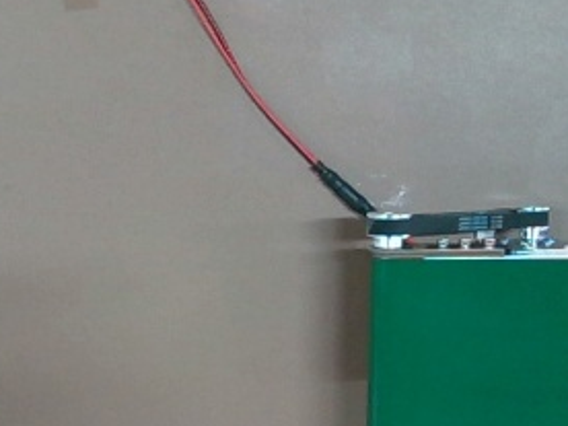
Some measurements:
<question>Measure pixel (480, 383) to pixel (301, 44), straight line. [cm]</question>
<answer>distance from pixel (480, 383) to pixel (301, 44) is roughly 25.1 centimetres</answer>
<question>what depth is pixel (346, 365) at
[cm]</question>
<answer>Pixel (346, 365) is at a depth of 57.9 centimetres.</answer>
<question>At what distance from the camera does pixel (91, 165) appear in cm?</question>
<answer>Pixel (91, 165) has a depth from the camera of 54.7 centimetres.</answer>
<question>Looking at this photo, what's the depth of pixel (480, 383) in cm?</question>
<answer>The distance between the lens and pixel (480, 383) is 51.9 centimetres.</answer>
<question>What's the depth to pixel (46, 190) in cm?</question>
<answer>Along the camera's viewing axis, pixel (46, 190) is 54.5 centimetres out.</answer>
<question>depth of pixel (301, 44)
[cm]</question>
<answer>Seen from the camera, pixel (301, 44) lies at a depth of 55.4 centimetres.</answer>
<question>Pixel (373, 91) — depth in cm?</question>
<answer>From where the picture was taken, pixel (373, 91) is about 56.3 centimetres away.</answer>
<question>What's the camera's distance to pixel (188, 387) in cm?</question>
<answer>Pixel (188, 387) lies at roughly 56.9 centimetres from the camera.</answer>
